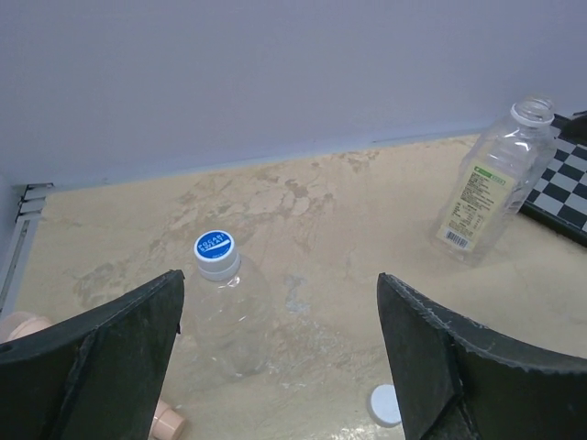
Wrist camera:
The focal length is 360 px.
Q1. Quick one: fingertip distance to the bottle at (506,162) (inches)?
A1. 13.4 inches

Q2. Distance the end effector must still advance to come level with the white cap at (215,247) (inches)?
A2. 3.0 inches

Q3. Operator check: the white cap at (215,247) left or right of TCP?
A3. left

